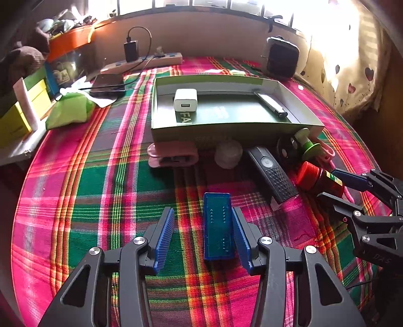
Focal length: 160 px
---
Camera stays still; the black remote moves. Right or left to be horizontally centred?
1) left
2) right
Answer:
1) left
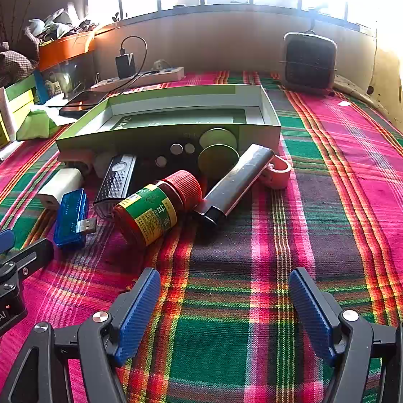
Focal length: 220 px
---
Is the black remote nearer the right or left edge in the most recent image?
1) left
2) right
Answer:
1) left
